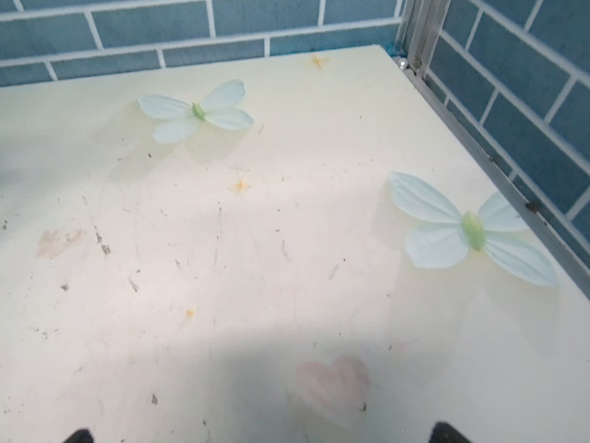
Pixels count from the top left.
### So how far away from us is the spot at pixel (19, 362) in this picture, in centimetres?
15.8 cm

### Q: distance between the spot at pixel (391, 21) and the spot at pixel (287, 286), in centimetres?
36.8 cm

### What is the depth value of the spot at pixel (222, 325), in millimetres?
181 mm

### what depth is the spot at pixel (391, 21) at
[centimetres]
43.7 cm

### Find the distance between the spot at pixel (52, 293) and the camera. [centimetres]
18.5 cm

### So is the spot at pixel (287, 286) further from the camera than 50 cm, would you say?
Nope

